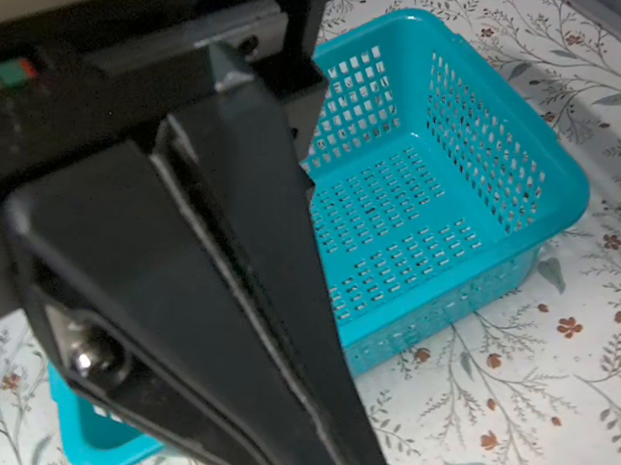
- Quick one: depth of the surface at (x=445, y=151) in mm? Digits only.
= 535
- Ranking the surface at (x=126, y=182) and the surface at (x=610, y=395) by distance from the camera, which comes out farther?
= surface at (x=610, y=395)
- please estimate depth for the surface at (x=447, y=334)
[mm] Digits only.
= 435
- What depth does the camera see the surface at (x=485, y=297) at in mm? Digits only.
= 419
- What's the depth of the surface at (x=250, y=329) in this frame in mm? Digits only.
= 95
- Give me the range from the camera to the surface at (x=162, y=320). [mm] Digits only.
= 90
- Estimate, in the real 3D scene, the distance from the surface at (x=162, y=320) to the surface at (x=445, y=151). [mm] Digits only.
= 476
